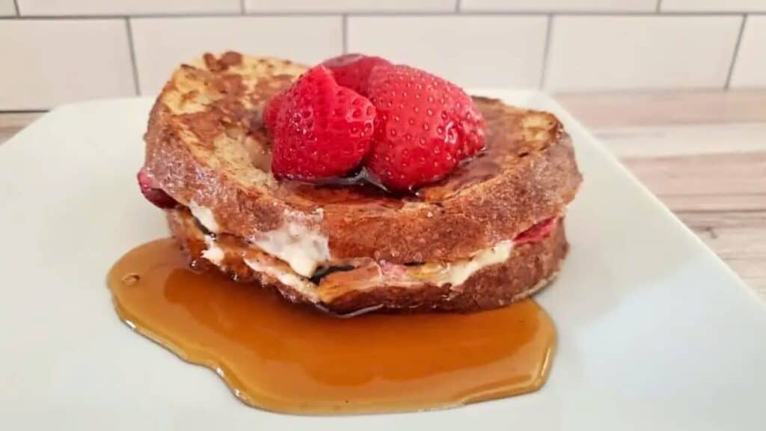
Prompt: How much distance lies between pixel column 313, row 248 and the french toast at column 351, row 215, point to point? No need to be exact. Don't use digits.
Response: fourteen millimetres

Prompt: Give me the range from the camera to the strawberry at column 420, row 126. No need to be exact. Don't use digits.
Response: three hundred twenty-one millimetres

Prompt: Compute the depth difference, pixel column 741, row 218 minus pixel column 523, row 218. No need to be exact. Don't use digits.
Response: fifty-seven millimetres

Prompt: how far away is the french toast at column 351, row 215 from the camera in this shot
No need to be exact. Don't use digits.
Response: three hundred fifteen millimetres

